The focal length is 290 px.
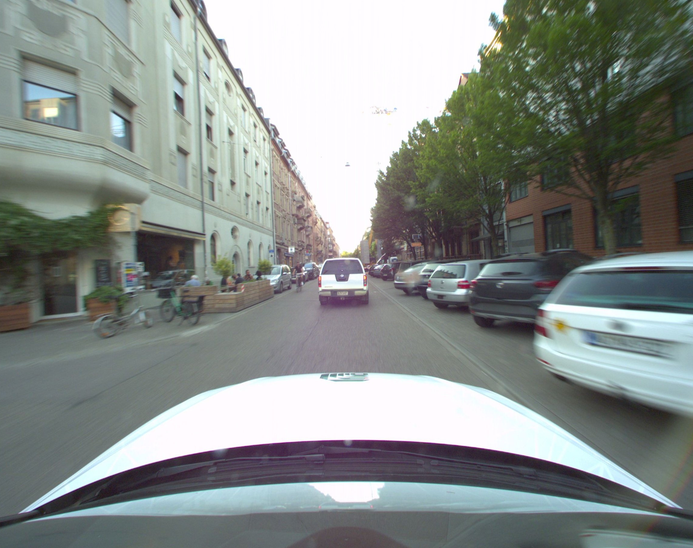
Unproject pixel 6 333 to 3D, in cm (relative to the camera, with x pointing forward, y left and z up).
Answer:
(747, 883, -150)

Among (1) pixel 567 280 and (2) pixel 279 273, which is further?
(2) pixel 279 273

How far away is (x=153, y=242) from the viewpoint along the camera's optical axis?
19089mm

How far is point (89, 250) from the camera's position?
9.03m

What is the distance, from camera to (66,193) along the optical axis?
324 inches

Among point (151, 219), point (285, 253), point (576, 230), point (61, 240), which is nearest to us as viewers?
point (61, 240)

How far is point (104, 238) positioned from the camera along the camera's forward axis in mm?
9128

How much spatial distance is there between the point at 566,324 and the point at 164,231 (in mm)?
13509

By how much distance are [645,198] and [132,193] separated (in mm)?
19520

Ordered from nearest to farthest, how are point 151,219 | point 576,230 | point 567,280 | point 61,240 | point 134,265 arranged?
point 567,280, point 61,240, point 134,265, point 151,219, point 576,230

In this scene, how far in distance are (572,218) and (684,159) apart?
5653 millimetres

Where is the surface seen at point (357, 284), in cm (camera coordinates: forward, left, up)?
(1017, -35, -35)

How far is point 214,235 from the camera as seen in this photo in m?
17.7

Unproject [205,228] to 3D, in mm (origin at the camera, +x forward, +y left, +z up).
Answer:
(16138, 7895, 2550)

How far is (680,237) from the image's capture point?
433 inches

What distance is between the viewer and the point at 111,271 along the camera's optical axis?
949cm

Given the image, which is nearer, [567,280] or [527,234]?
[567,280]

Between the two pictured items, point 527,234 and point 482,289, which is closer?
point 482,289

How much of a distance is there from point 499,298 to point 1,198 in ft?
41.6

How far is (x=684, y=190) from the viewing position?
10.7 meters

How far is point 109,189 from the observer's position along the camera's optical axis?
8859mm

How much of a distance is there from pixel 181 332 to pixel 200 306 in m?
1.05

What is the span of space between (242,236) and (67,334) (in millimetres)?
15188
